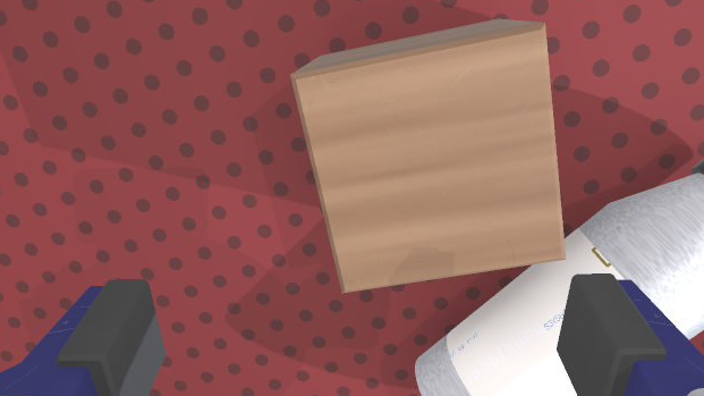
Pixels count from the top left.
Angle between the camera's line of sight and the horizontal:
70°
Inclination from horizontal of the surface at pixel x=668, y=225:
55°
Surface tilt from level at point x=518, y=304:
74°
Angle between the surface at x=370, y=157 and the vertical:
90°
